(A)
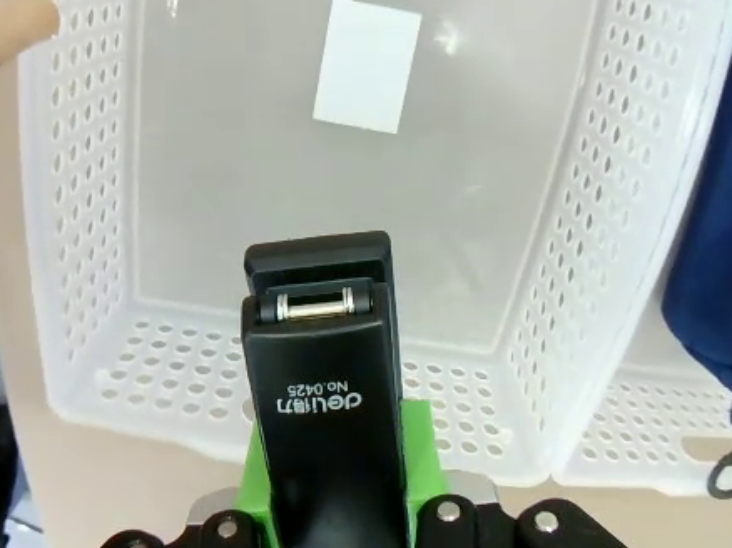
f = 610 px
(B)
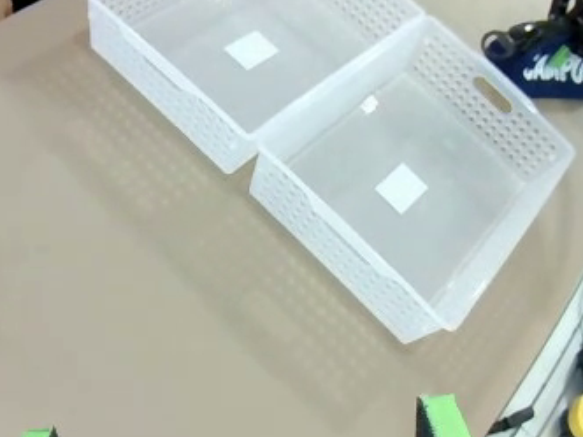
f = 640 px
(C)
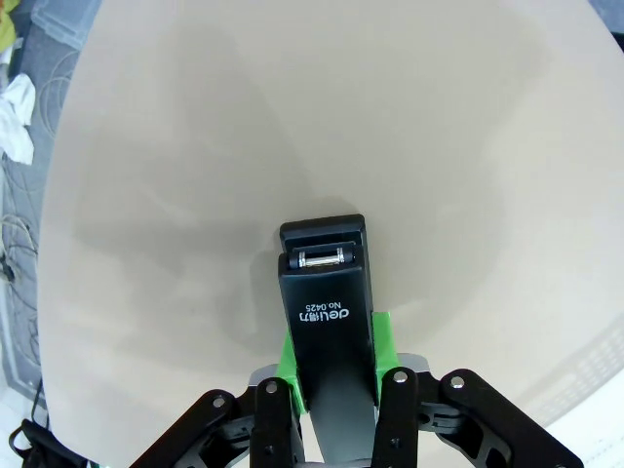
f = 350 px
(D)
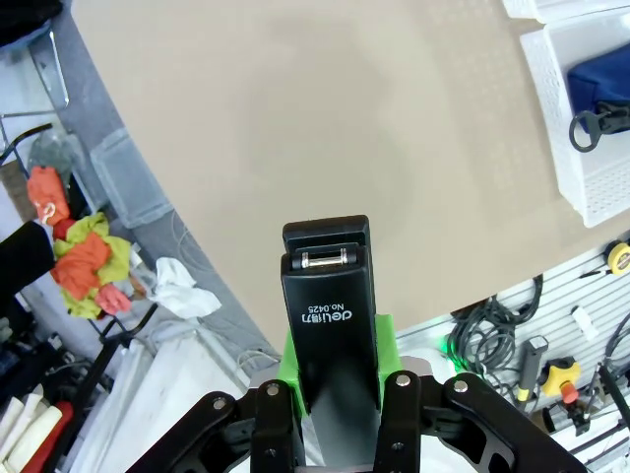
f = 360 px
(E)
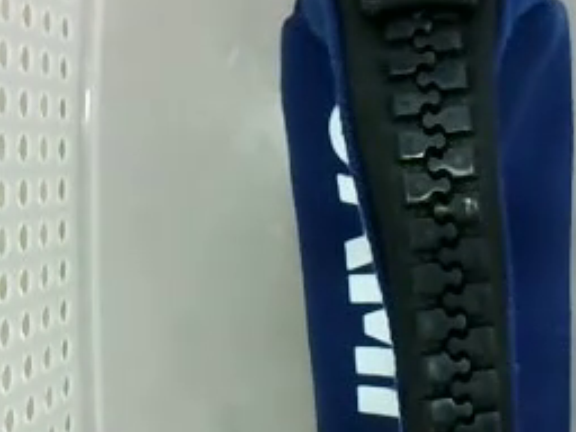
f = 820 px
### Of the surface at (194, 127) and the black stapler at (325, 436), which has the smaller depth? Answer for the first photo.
black stapler at (325, 436)

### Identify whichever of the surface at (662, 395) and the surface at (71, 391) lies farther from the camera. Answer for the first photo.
surface at (662, 395)

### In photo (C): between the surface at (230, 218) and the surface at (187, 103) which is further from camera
surface at (230, 218)

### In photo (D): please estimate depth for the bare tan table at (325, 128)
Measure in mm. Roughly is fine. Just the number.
352

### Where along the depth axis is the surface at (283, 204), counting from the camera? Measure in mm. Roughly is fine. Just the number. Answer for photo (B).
533

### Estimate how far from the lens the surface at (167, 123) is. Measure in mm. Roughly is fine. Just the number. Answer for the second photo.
569

